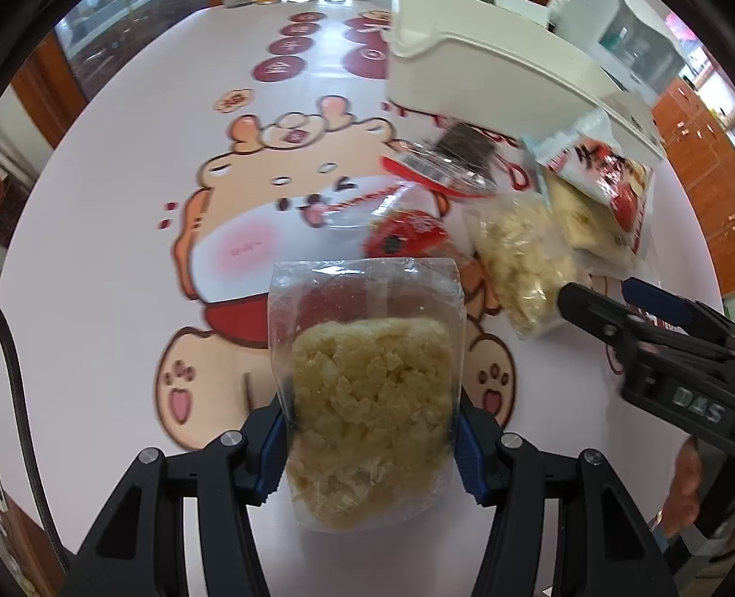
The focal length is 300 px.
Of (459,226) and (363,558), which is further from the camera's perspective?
(459,226)

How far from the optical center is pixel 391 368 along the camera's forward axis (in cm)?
8.8

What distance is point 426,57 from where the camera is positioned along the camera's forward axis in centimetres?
14.5

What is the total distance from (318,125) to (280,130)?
2.9 centimetres

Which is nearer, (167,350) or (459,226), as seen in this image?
(167,350)

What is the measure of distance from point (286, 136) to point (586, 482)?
0.792 ft

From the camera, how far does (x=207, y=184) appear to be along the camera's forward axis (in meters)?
0.165

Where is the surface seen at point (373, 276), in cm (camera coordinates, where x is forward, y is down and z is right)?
(9.2, -0.7, 0.2)

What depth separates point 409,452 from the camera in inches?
3.52

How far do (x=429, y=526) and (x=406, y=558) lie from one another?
25mm

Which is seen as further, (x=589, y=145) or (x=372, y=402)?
(x=589, y=145)

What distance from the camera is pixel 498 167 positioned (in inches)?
7.97

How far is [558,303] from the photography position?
0.127 m

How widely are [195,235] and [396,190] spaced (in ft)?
0.419

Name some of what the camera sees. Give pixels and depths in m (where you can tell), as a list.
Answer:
- cartoon-printed tablecloth [130, 175]: 0.162 m
- white bin [490, 65]

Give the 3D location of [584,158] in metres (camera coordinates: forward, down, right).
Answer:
(0.151, -0.102, 0.154)

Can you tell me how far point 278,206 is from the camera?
165mm

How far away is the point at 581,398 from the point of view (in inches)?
6.08
